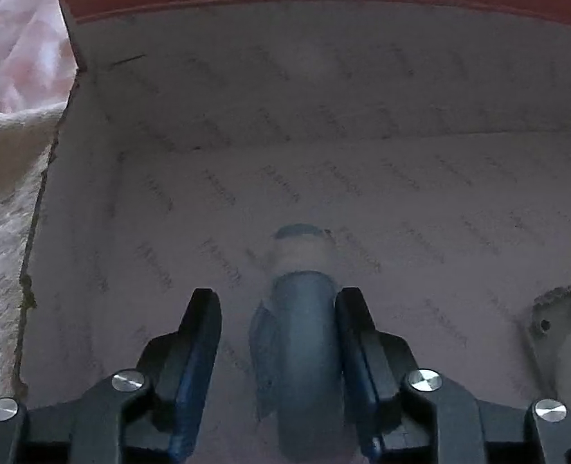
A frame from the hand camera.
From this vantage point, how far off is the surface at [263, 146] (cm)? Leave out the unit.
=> 19.4
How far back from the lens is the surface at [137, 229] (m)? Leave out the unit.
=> 0.170
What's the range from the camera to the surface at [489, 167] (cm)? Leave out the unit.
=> 19.1
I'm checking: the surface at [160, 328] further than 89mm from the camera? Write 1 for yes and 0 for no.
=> 1
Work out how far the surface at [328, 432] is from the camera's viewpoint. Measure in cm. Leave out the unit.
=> 10.9
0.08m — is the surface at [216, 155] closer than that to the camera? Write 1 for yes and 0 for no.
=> 0
